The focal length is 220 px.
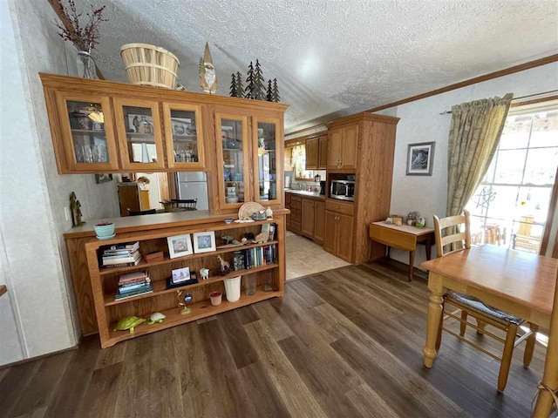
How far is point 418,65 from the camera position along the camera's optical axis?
2264 mm

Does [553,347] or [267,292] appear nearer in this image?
[553,347]

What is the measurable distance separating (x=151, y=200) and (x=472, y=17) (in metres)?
6.56

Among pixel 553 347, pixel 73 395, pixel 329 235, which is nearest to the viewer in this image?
pixel 553 347

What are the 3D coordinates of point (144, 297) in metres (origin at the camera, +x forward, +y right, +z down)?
(1.95, -1.18, 0.77)

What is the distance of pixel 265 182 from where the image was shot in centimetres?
251

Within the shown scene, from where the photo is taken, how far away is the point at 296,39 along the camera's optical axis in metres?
1.88

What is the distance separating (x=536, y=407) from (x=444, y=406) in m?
0.46

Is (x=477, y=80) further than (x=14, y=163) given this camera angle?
Yes

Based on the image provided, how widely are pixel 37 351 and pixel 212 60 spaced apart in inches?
111

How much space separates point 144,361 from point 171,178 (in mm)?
4046

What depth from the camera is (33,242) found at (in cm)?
160

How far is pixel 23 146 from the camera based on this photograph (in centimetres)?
150

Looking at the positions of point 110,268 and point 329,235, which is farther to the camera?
point 329,235

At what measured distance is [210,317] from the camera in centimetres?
220

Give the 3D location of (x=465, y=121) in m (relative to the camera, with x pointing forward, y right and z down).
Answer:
(2.49, 2.08, -0.98)

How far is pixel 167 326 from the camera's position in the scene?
2023 mm

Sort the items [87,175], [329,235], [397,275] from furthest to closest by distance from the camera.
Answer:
[329,235]
[397,275]
[87,175]

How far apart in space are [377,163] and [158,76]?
2.88 m

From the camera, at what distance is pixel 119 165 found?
1842mm

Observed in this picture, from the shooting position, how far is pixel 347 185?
350cm

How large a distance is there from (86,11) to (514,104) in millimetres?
3913

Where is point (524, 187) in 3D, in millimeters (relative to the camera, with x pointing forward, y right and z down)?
(2277, 2505, -218)
